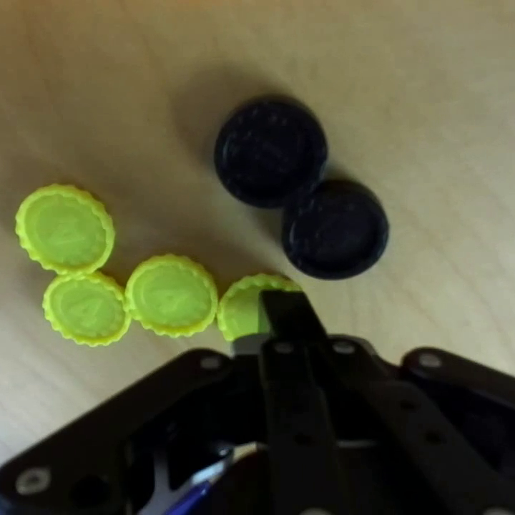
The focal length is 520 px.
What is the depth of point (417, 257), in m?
0.162
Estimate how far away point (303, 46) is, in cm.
13.3
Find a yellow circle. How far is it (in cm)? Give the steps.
Location: (89, 315)
Edge pixels: (45, 313), (125, 307)
Apparent span = √((125 − 45)² + (313 − 307)²) = 80 px
Actual span ≈ 3.0 cm
Distance = focal length × actual span / apparent span = 520 × 3.0 / 80 = 19.5 cm
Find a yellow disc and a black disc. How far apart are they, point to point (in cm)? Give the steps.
Yellow disc: pixel (66, 231), depth ≈ 16.8 cm
Black disc: pixel (270, 147), depth ≈ 14.4 cm
Gap across the image ≈ 6.5 cm
Depth gap = 16.8 − 14.4 = 2.4 cm
Distance = √(gap across the image² + depth gap²) = √(6.5² + 2.4²) = 6.9 cm
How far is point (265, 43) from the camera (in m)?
0.135
